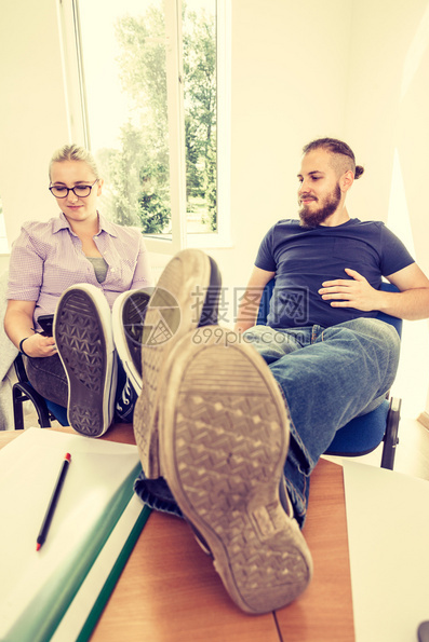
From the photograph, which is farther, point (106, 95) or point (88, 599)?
point (106, 95)

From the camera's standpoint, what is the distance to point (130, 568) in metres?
0.59

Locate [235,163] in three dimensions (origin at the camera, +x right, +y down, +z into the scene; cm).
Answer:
(15, -114, 266)

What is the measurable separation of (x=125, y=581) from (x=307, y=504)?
341 millimetres

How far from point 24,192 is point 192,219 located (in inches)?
49.6

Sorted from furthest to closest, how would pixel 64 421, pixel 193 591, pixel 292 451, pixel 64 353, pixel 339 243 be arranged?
1. pixel 339 243
2. pixel 64 421
3. pixel 64 353
4. pixel 292 451
5. pixel 193 591

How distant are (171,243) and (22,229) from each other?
3.44 ft

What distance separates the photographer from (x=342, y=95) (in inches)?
101

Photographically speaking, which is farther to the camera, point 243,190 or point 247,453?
point 243,190

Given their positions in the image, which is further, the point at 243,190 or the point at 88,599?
the point at 243,190

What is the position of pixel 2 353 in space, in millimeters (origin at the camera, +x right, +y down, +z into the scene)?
(-757, 115, 1328)

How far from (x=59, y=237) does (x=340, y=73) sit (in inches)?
91.0

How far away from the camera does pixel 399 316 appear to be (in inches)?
53.4

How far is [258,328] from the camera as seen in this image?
1.35 meters

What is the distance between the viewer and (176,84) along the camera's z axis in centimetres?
198

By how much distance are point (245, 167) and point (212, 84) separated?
2.26 ft

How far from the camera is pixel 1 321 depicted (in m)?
1.35

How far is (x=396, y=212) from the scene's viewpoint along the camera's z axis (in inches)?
79.9

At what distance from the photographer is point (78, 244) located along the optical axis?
4.53 feet

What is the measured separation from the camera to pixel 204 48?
2.68m

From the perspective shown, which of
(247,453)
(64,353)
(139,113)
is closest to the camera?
(247,453)

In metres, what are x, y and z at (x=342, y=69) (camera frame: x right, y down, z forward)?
(0.87, -1.72, 2.52)

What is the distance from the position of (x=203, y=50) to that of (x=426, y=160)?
1.86 metres
